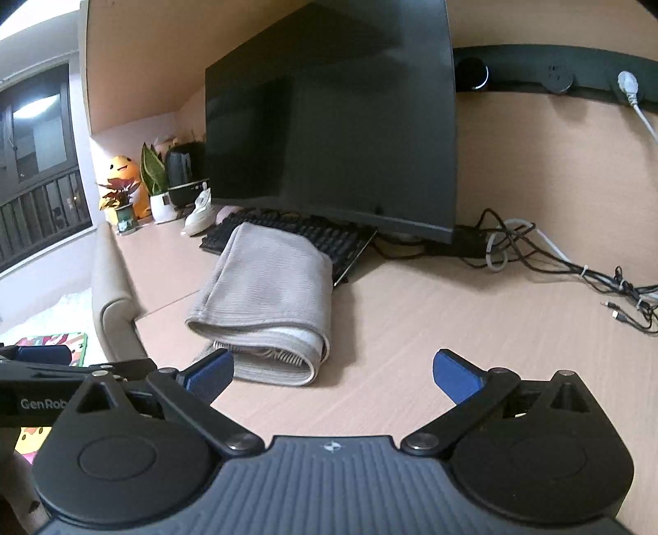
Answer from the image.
I'm wondering how far the spot at (100, 321) is from the spot at (453, 518). Use cm.

65.8 cm

Is the spot at (165, 403) less than 4 cm away from where the picture was taken? Reply YES or NO.

NO

Which sits in front relative to the camera, the spot at (476, 353) or the spot at (154, 436)?

the spot at (154, 436)

Between the spot at (165, 403) and the spot at (507, 361), what's the distance, in cm?

36.8 cm

Let me know the depth of the spot at (149, 412). Use cm.

7.5 cm

For my depth test, please say which of the spot at (507, 361) and the spot at (100, 321) is the farther object.

the spot at (100, 321)

Based on this photo, what's the distance between the spot at (149, 412) and the spot at (154, 436), in cm?

2.9 cm

What's the camera depth reading for the spot at (453, 518), in cm?

3.6 cm

